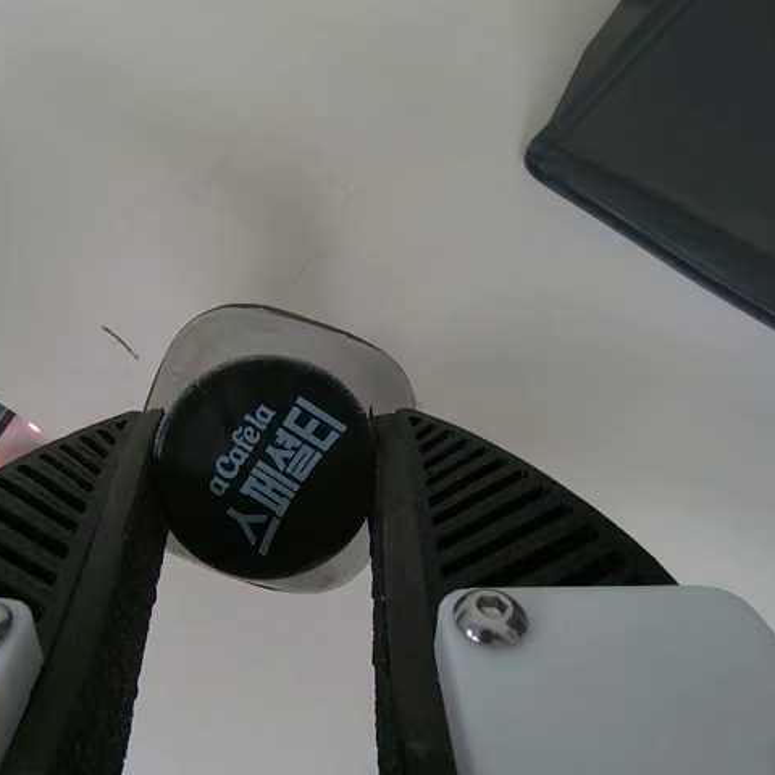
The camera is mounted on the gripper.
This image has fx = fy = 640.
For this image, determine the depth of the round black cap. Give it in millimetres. 105
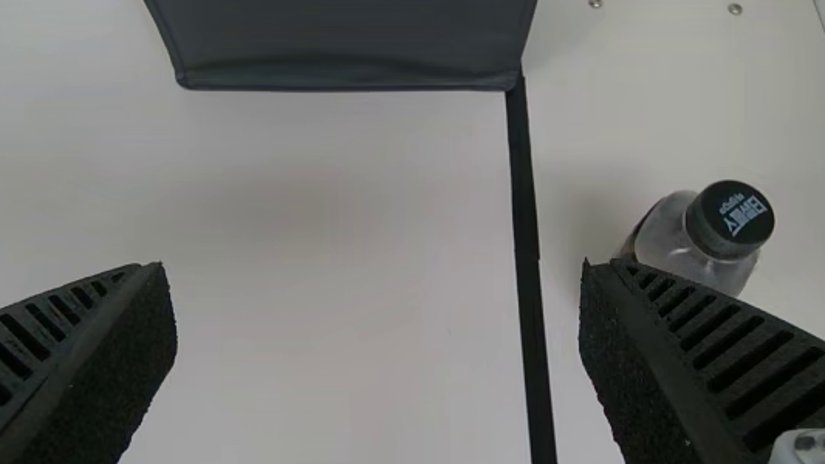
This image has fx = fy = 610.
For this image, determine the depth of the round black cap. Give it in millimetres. 307
